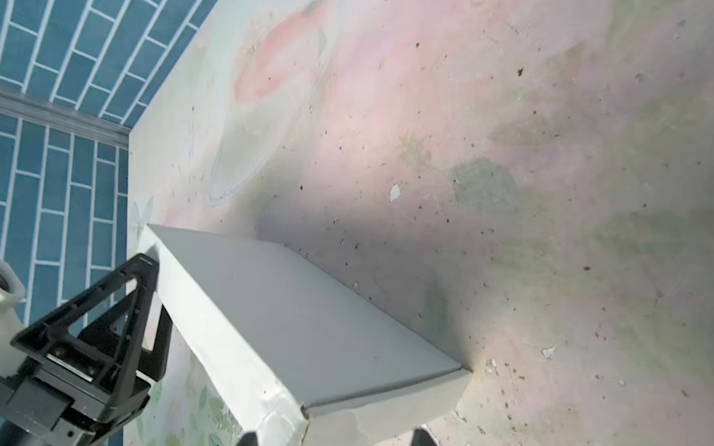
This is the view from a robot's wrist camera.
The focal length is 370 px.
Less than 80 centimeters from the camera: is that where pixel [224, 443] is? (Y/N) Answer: Y.
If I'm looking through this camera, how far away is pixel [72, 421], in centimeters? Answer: 18.2
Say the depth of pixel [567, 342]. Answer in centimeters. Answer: 19.7
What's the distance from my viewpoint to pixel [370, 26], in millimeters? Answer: 328
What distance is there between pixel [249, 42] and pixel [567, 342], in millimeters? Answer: 455
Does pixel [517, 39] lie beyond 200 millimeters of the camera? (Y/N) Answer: Y.
